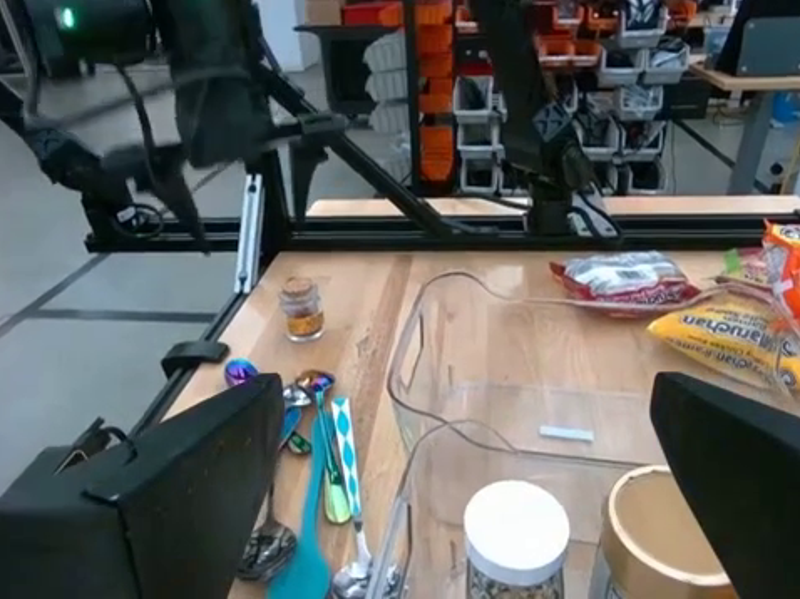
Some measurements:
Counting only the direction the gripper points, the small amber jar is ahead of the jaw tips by 40 centimetres.
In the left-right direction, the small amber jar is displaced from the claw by 12 centimetres to the left.
